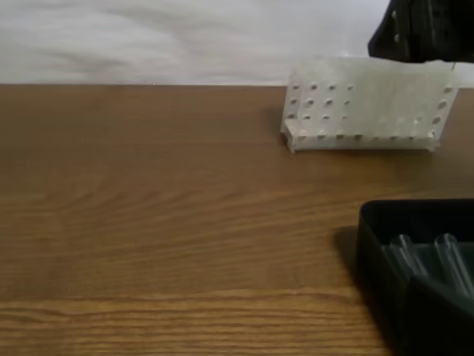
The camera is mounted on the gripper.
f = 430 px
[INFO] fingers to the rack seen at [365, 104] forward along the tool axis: 378 mm
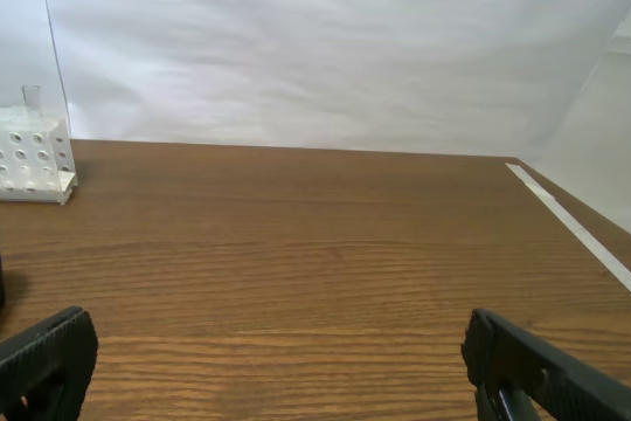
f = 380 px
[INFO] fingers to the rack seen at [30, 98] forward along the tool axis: 338 mm
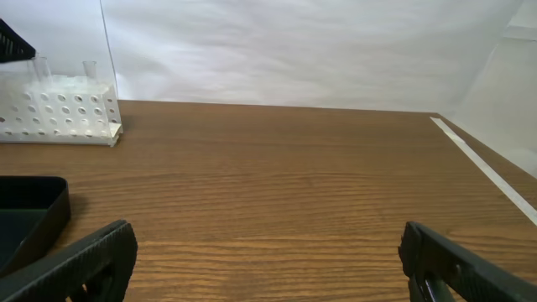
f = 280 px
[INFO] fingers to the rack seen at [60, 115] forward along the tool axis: 305 mm
